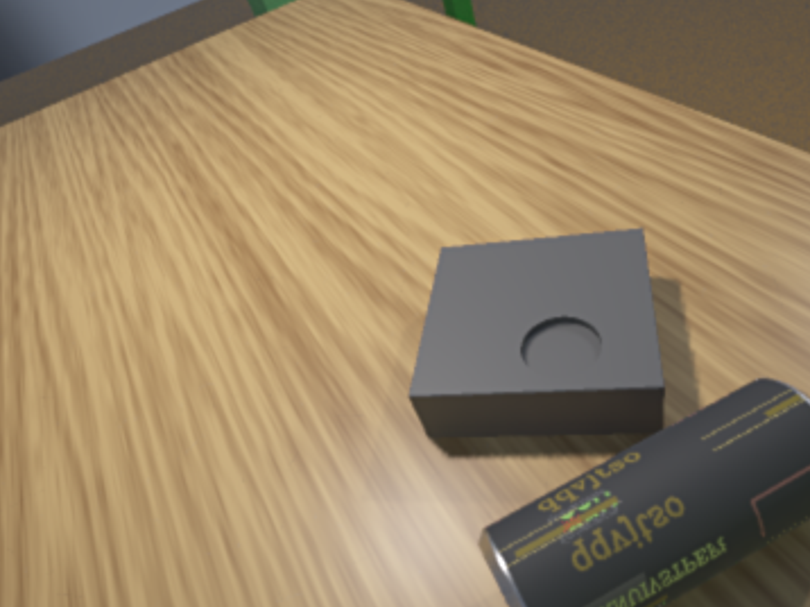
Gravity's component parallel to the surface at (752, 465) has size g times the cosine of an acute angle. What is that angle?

67 deg

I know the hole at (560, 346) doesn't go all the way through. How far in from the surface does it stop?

0.5 cm

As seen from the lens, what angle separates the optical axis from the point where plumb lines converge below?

49 deg

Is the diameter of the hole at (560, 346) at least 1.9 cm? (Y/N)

Y

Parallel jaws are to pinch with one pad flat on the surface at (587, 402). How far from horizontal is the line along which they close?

1 deg

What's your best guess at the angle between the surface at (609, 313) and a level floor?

0 deg

